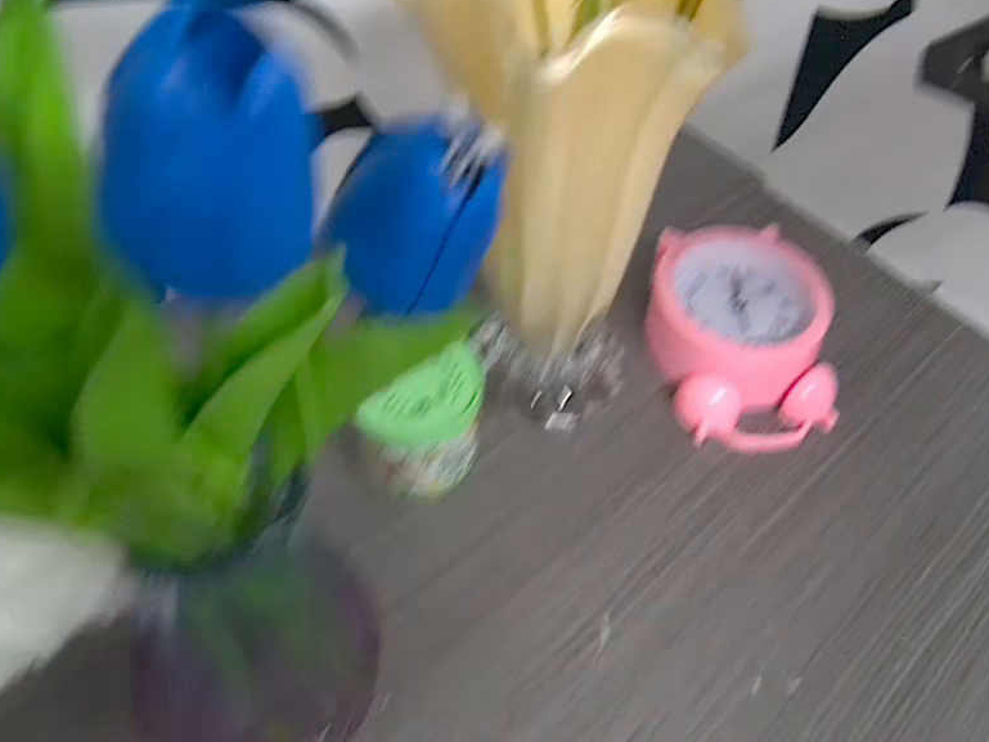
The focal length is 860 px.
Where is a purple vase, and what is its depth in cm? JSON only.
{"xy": [246, 634], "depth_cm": 28.4}
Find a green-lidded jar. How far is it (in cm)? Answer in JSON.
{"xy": [417, 426], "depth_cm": 40.5}
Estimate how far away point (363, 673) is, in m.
0.334
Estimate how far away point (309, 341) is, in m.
0.189
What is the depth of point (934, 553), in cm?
45.1
